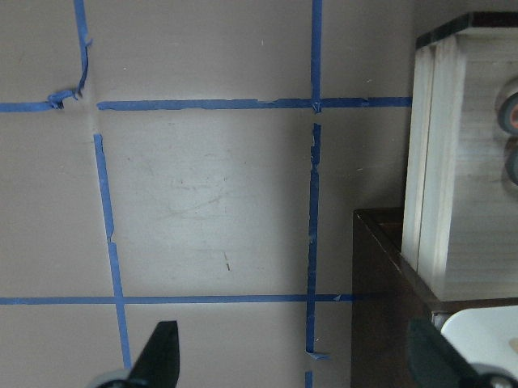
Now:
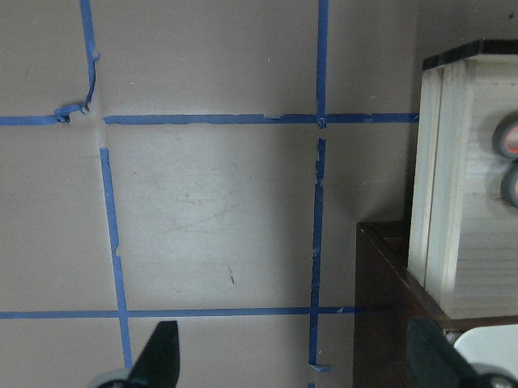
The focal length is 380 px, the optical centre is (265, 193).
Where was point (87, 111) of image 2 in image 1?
[80, 97]
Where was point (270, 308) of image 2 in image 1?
[267, 295]
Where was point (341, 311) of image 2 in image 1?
[339, 299]
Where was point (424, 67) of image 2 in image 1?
[417, 46]
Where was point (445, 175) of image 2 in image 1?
[437, 155]
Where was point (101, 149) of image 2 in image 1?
[95, 136]
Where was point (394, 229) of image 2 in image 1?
[391, 216]
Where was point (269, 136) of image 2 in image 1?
[263, 121]
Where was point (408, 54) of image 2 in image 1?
[404, 36]
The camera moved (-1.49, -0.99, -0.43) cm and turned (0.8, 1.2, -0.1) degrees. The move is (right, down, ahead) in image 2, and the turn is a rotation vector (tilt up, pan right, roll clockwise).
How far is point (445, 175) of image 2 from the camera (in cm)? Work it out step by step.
Same point in image 1: (437, 155)
Lens distortion: small
Without the rotation = (437, 155) rotated by (-0.8, -1.2, 0.1) degrees = (427, 161)
Parallax in x = 427 − 445 = -18 px
Pixels from centre = 427 − 265 = 162 px
Depth = (focal length × move right − pixels from centre × move ahead) ÷ parallax = (380 × (-1.49) − 162 × (-0.43)) ÷ (-18) = (-566.2 − (-69.66)) ÷ (-18) = -496.54 ÷ (-18) = 27.6 cm
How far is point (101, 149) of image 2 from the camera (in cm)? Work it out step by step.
Same point in image 1: (95, 136)
Lens distortion: small
Without the rotation = (95, 136) rotated by (-0.8, -1.2, 0.1) degrees = (86, 141)
Parallax in x = 86 − 101 = -15 px
Pixels from centre = 86 − 265 = -179 px
Depth = (focal length × move right − pixels from centre × move ahead) ÷ parallax = (380 × (-1.49) − (-179) × (-0.43)) ÷ (-15) = (-566.2 − 76.97) ÷ (-15) = -643.17 ÷ (-15) = 42.9 cm
